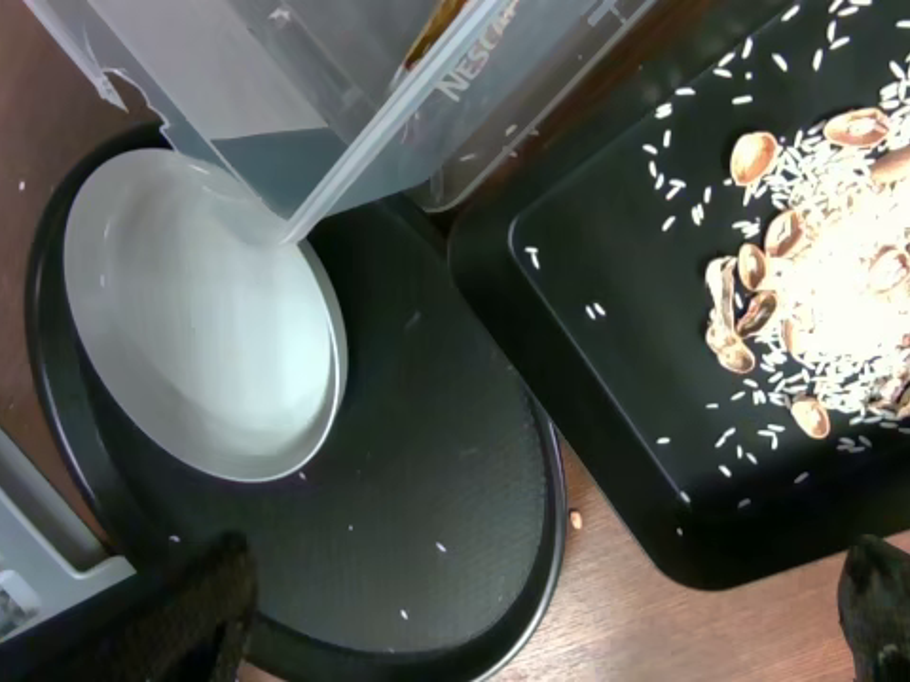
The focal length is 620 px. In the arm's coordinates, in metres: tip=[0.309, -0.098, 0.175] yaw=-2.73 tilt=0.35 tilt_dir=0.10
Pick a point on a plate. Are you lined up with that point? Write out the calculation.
Plate: pixel (205, 309)
Going straight down, the gripper lands at: (688, 292)
Offset right in the image ≈ -0.267 m
Offset up in the image ≈ -0.032 m
Image right, in the arm's axes = (cos(yaw), sin(yaw)) = (cos(-2.73), sin(-2.73)) = (-0.916, -0.400)
Image up, in the arm's axes = (-sin(yaw), cos(yaw)) = (0.400, -0.916)
Move = offset right × image right + offset up × image up = -0.267 × (-0.916, -0.400) + (-0.032) × (0.400, -0.916) = (0.232, 0.136) m
Target = tip + move = (0.309, -0.098) + (0.232, 0.136) = (0.541, 0.038) m
Length of the move = √(0.232² + 0.136²) = 0.269 m
Lined up (within 0.02 m)? 0.269 ≥ 0.02, so no
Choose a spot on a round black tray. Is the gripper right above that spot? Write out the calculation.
Round black tray: pixel (404, 537)
Going straight down, the gripper lands at: (688, 292)
Offset right in the image ≈ -0.151 m
Offset up in the image ≈ -0.161 m
Image right, in the arm's axes = (cos(yaw), sin(yaw)) = (cos(-2.73), sin(-2.73)) = (-0.916, -0.400)
Image up, in the arm's axes = (-sin(yaw), cos(yaw)) = (0.400, -0.916)
Move = offset right × image right + offset up × image up = -0.151 × (-0.916, -0.400) + (-0.161) × (0.400, -0.916) = (0.074, 0.208) m
Target = tip + move = (0.309, -0.098) + (0.074, 0.208) = (0.383, 0.110) m
Length of the move = √(0.074² + 0.208²) = 0.221 m
Lined up (within 0.02 m)? 0.221 ≥ 0.02, so no
